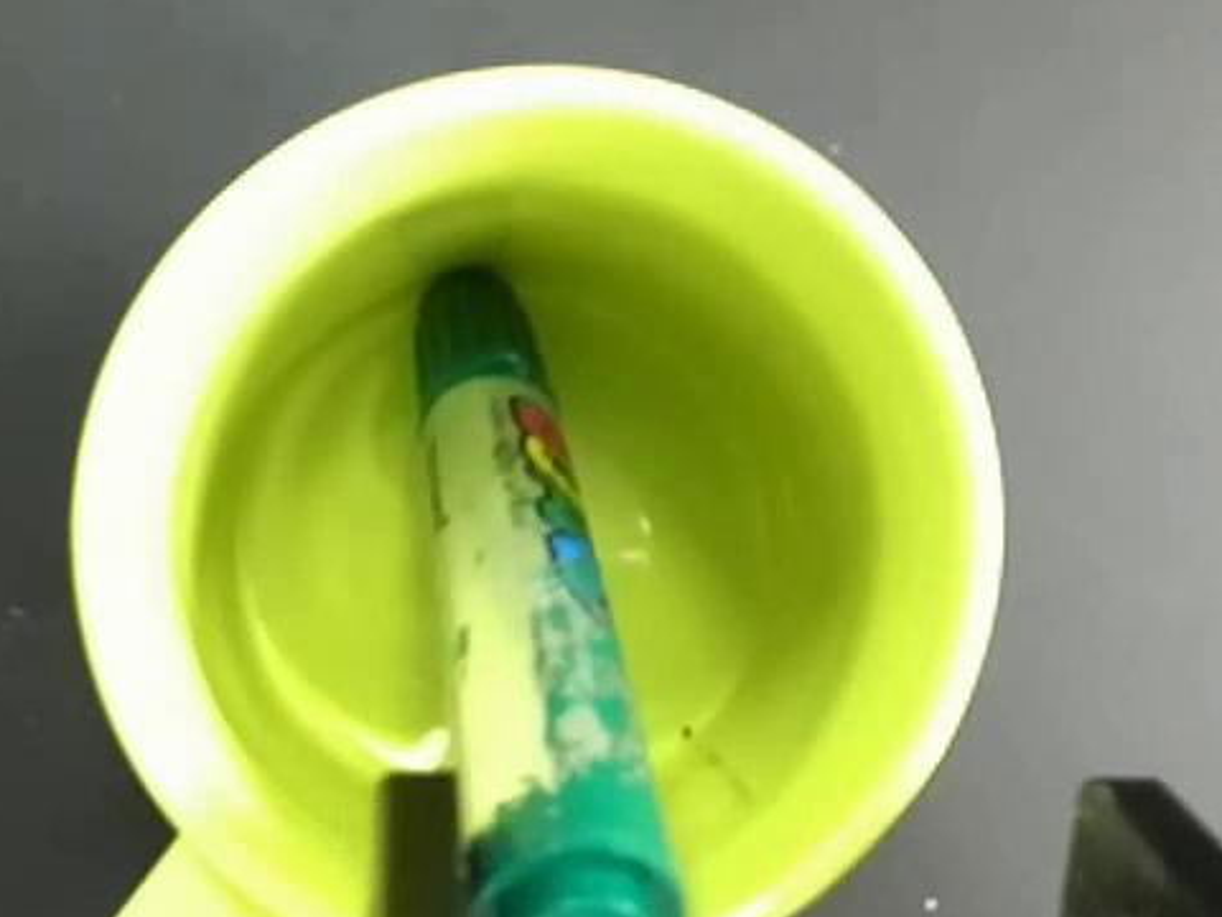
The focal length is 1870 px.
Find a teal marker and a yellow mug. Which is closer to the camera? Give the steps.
Teal marker: pixel (571, 880), depth ≈ 15.6 cm
Yellow mug: pixel (729, 294), depth ≈ 19.9 cm
Compare the depths: 15.6 < 19.9
Closer: teal marker
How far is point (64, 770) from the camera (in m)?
0.269
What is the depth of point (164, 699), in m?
0.172
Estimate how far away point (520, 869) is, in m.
0.157
